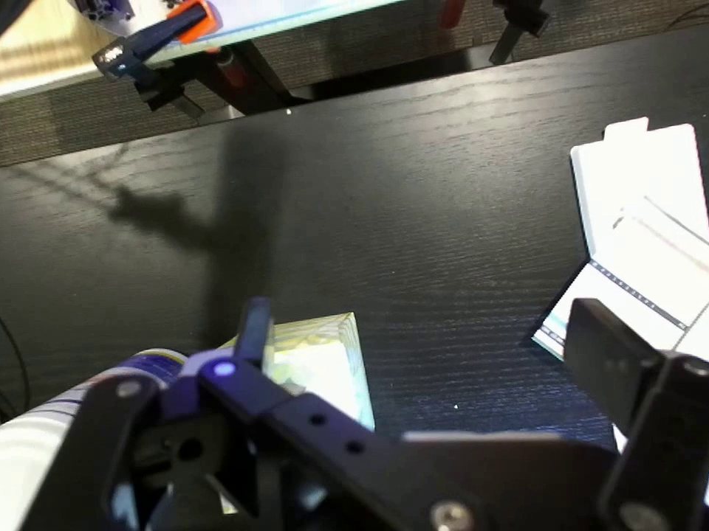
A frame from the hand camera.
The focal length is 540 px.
**Between the surface at (628, 344) and the surface at (543, 153), which is further from where the shot was taken? Format: JSON**
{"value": "surface at (543, 153)"}

**Camera distance of the surface at (555, 467) in centimeters? Format: JSON**
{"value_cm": 9.2}

**What's the z-distance of the surface at (204, 54) from the camera in centimeters? Format: JSON**
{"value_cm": 53.8}

**More than 30 centimeters between the camera and the surface at (89, 72)? Format: JSON**
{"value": true}

